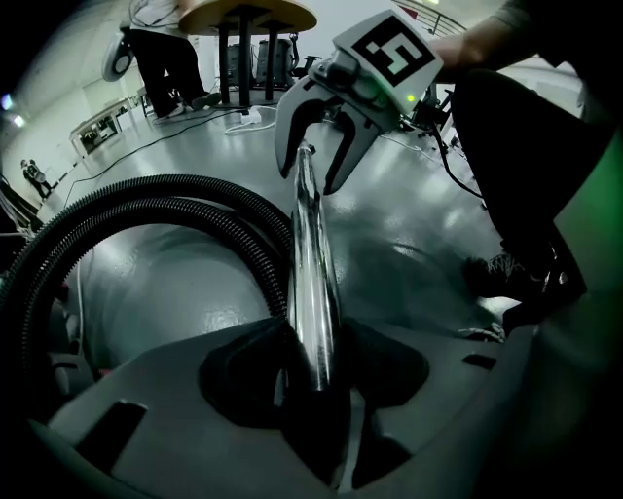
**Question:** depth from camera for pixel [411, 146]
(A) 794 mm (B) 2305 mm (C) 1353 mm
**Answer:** (A)

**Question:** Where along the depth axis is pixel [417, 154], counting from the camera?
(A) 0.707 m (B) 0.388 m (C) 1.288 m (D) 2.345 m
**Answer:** (A)

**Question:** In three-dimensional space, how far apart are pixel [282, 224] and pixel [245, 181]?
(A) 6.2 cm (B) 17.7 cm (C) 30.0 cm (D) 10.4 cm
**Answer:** (B)

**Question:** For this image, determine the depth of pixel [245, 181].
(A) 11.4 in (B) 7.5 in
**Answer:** (A)

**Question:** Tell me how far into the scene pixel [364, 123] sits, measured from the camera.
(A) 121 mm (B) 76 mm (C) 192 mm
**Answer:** (A)

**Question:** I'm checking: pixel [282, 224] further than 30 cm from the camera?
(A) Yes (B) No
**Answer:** (B)

